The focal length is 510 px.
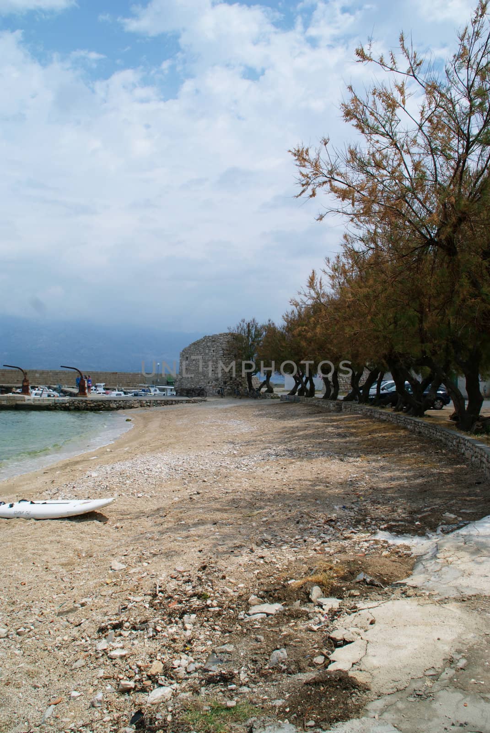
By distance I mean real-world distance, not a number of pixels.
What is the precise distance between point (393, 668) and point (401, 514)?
3.96 metres

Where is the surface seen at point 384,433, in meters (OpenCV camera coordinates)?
(4.20, 2.01, 15.41)

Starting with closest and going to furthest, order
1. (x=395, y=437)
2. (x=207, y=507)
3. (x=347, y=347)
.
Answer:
1. (x=207, y=507)
2. (x=395, y=437)
3. (x=347, y=347)

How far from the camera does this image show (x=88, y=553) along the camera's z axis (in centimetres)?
601

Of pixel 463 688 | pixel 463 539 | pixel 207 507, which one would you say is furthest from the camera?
pixel 207 507

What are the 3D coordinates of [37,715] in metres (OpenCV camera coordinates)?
(-1.23, 2.07, 3.03)

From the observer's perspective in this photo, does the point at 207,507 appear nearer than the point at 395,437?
Yes

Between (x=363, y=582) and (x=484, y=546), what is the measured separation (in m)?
1.24

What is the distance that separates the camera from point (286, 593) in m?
4.32

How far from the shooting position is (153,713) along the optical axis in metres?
2.91

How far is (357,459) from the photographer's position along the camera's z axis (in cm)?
1134

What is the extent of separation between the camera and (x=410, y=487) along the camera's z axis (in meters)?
8.30

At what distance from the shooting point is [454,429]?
1243cm

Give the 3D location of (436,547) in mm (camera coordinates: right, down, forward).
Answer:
(1862, 1758, 4953)

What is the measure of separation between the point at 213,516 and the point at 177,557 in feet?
5.57

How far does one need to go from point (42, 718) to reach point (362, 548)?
341cm

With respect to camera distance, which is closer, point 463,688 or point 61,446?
point 463,688

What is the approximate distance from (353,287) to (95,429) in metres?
17.6

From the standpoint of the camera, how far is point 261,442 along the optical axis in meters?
15.9

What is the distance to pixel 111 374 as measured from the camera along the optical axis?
70.1 metres

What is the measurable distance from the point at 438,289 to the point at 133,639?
837 cm

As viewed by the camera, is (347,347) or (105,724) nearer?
(105,724)

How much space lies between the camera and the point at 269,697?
2908 mm
